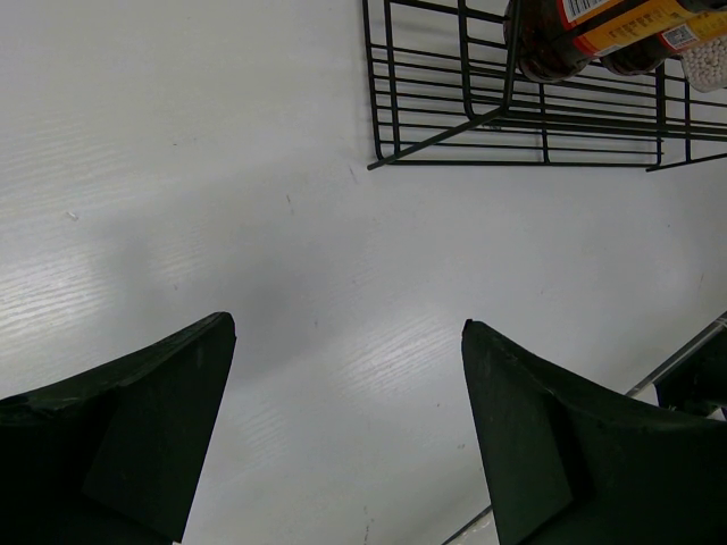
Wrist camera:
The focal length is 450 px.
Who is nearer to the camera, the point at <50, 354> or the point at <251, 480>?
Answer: the point at <50, 354>
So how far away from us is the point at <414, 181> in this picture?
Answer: roughly 16.6 in
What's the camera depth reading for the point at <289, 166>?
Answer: roughly 14.4 in
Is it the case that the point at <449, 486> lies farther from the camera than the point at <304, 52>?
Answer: yep
